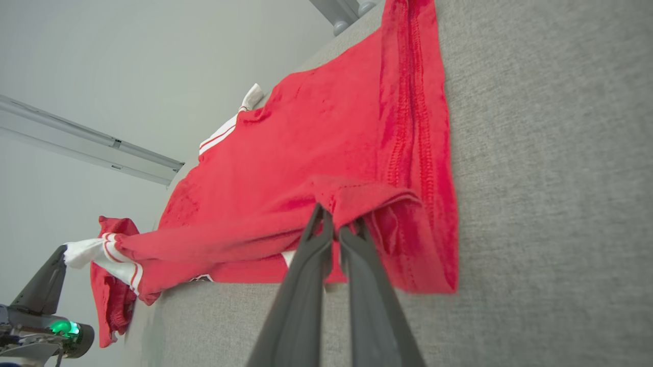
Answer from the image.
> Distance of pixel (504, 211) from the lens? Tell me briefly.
About 0.109 m from the camera.
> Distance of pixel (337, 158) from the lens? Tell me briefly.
About 0.187 m from the camera.
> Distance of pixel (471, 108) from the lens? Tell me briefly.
About 0.136 m from the camera.
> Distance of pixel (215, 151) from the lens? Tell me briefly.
About 0.395 m from the camera.
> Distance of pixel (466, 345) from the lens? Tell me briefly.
About 0.102 m from the camera.
